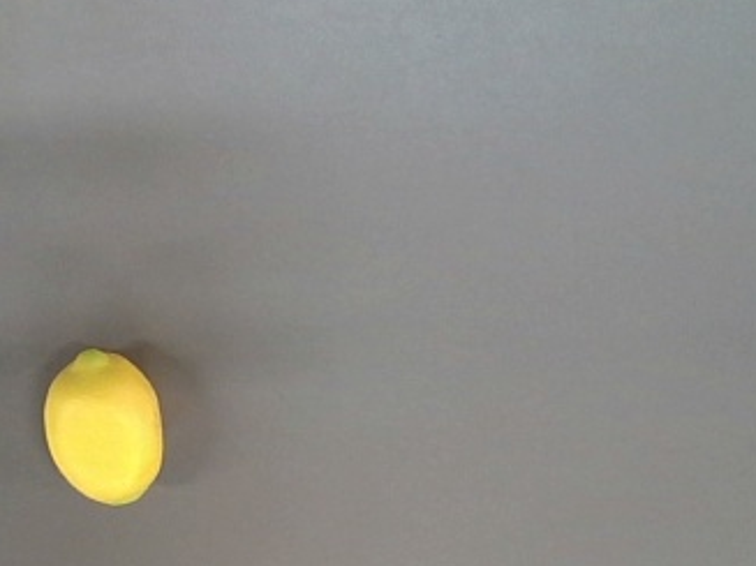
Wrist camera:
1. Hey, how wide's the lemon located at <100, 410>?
approx. 2.5 in
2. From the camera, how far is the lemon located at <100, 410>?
approx. 18.9 in
